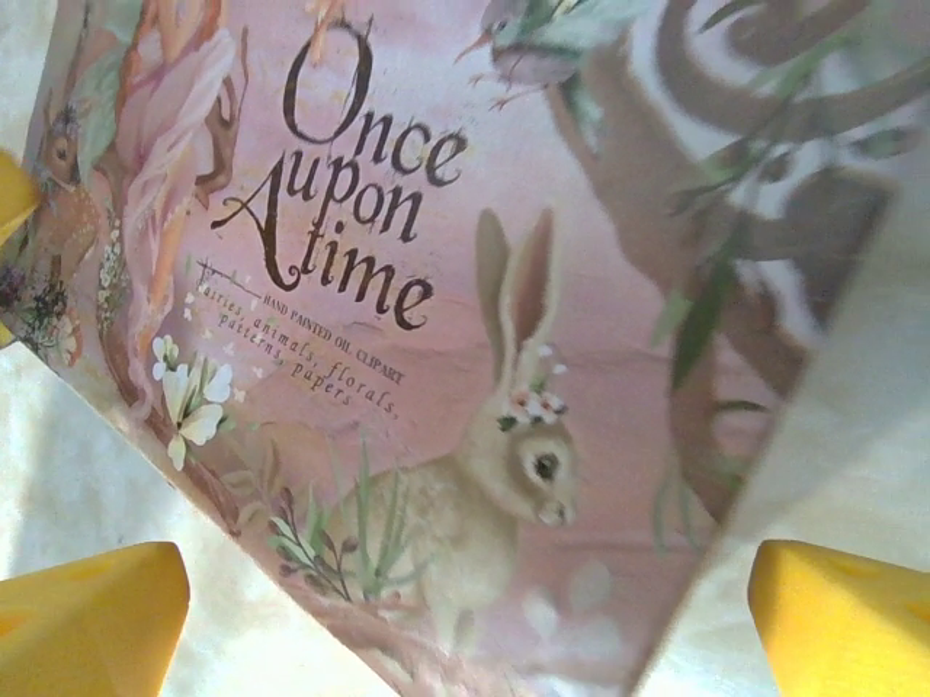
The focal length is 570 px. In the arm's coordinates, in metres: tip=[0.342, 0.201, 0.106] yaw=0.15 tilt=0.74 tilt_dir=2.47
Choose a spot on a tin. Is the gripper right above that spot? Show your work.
Tin: at (436, 218)
Going straight down, the gripper lands at: (496, 556)
Offset right in the image ≈ -0.012 m
Offset up in the image ≈ 0.062 m
Image right, in the arm's axes = (cos(yaw), sin(yaw)) = (cos(0.15), sin(0.15)) = (0.989, 0.149)
Image up, in the arm's axes = (-sin(yaw), cos(yaw)) = (-0.149, 0.989)
Move = offset right × image right + offset up × image up = -0.012 × (0.989, 0.149) + 0.062 × (-0.149, 0.989) = (-0.021, 0.060) m
New position = tip + move = (0.342, 0.201) + (-0.021, 0.060) = (0.321, 0.261) m
Length of the move = √((-0.021)² + 0.060²) = 0.064 m
Lined up (within 0.02 m)? 0.064 ≥ 0.02, so no
